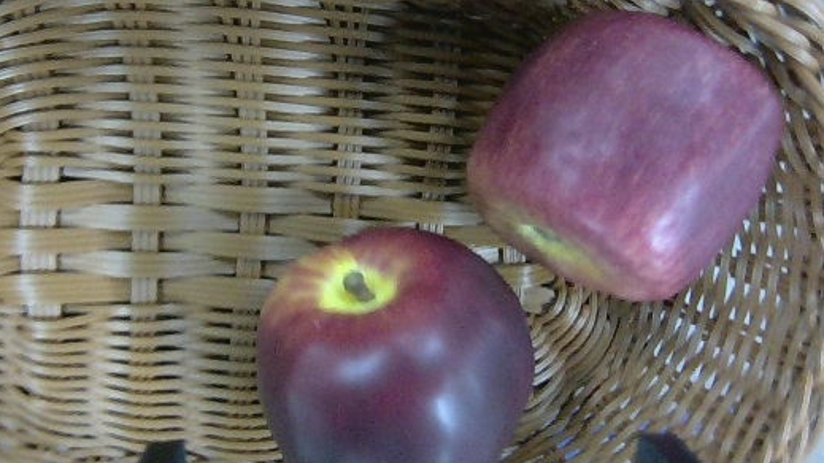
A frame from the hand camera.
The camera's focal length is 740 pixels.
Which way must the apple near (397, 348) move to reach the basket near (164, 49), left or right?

left

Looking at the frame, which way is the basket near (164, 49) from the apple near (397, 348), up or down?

up

